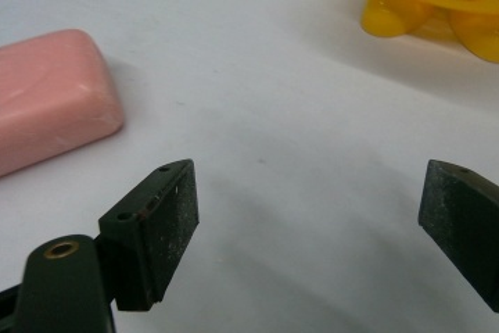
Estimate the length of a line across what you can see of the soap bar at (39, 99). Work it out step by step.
True span ≈ 5.3 cm
Opposite edges: (18, 41), (60, 153)
Span in pixels = sqrt((60 - 18)^2 + (153 - 41)^2) = 120 px
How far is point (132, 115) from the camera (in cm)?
14.8
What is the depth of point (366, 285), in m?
0.106
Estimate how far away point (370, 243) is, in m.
0.114
